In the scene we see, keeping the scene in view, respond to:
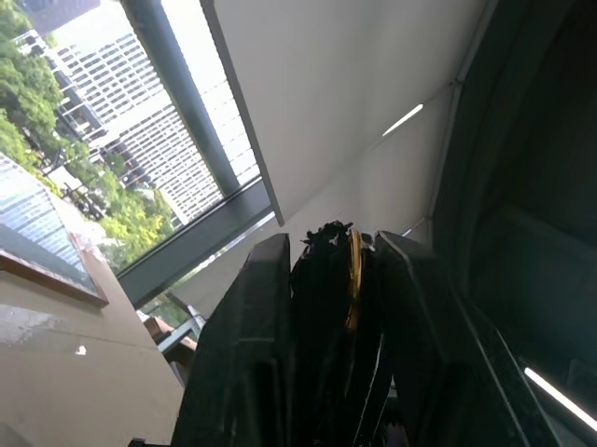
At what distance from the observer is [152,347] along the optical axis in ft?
2.184

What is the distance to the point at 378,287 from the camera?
3.58 inches

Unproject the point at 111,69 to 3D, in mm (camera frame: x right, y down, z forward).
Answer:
(-648, -540, 1272)

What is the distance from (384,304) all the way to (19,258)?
0.482 metres

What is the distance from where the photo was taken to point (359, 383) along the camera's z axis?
0.292 ft

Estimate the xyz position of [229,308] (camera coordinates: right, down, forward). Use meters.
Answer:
(-0.013, 0.016, 0.070)

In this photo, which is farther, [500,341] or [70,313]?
[70,313]

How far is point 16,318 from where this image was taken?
0.359m

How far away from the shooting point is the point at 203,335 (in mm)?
69

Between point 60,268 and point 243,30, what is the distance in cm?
73.4

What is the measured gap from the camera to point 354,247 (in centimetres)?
9.6

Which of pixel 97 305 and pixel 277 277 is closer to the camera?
pixel 277 277

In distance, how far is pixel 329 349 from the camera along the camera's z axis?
8.5 cm

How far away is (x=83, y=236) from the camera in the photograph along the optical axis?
0.709 meters

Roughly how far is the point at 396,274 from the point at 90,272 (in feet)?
2.182

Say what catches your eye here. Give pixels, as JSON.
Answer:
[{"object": "ceiling", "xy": [354, 103]}]

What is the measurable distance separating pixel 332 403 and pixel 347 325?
0.062 feet
